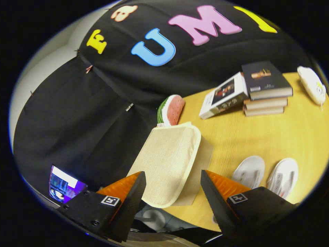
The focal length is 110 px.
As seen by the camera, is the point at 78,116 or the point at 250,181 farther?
the point at 78,116

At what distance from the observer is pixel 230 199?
0.054m

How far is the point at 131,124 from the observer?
3.594ft

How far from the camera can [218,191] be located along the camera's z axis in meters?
0.078

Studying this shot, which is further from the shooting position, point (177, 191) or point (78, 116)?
point (78, 116)

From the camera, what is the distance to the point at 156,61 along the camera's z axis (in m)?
0.709

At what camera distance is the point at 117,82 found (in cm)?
99.8

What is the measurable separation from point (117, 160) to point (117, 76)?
0.926 meters

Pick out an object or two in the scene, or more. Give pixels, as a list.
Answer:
- beige storage box (171, 161)
- desk (280, 137)

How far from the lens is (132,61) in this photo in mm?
777

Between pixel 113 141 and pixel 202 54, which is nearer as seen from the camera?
pixel 202 54

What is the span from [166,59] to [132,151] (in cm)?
96.2

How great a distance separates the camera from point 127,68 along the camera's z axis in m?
0.837

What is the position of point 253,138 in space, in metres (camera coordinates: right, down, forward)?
(0.291, 0.053, 0.281)

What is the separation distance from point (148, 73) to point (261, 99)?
2.666 ft

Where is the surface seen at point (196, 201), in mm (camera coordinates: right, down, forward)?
(96, 292, 273)

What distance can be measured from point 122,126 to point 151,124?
0.960ft

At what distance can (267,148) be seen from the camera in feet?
0.726
